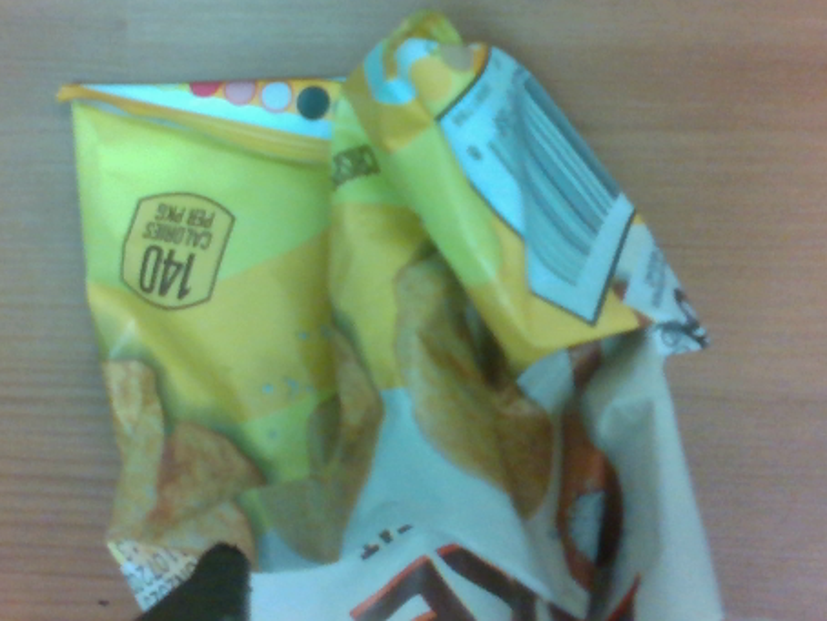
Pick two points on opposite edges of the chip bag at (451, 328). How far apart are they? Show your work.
Actual size ≈ 8.5 cm
Endpoints: (104, 366), (687, 304)
Apparent size = √((687 - 104)² + (366 - 304)²) = 586 px
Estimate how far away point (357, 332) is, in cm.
13.9
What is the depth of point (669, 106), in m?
0.163
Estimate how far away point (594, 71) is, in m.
0.163
